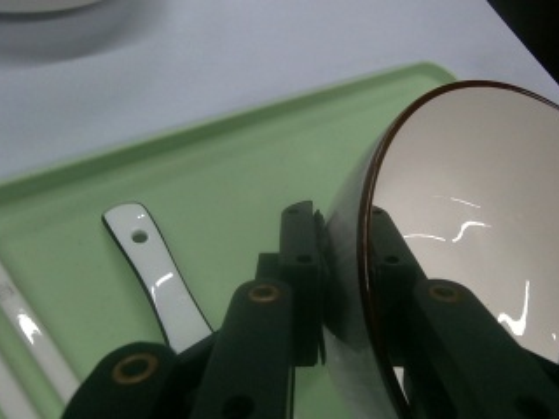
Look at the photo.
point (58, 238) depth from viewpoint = 5.9 inches
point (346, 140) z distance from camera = 9.5 inches
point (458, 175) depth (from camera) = 6.3 inches
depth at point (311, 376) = 6.7 inches
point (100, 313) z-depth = 5.8 inches
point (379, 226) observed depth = 3.5 inches
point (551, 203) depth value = 6.2 inches
